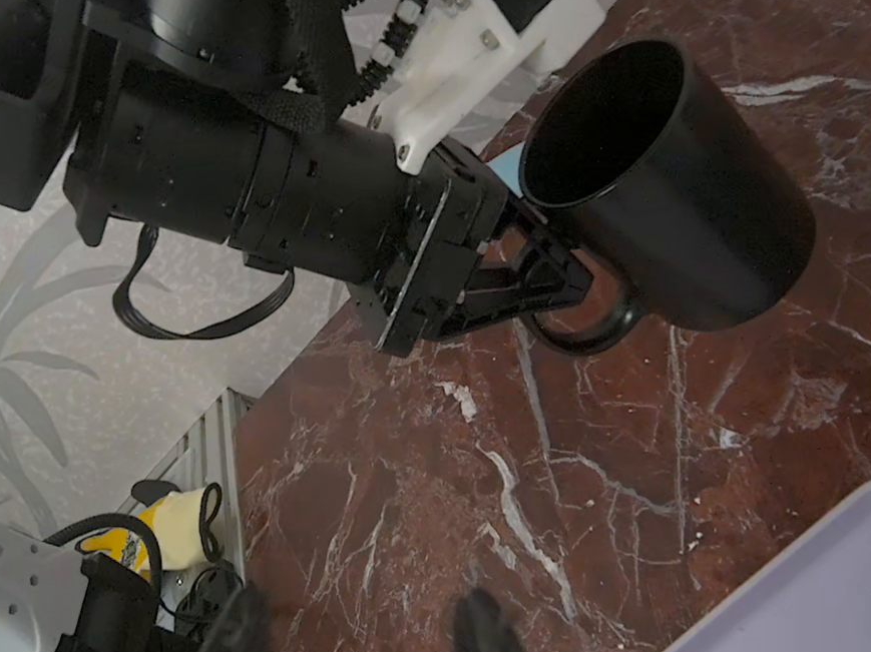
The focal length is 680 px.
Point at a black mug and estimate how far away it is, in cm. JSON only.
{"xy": [652, 178], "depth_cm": 25.1}
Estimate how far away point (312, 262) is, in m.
0.254
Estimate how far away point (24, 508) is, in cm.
78.8
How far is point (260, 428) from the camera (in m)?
0.681
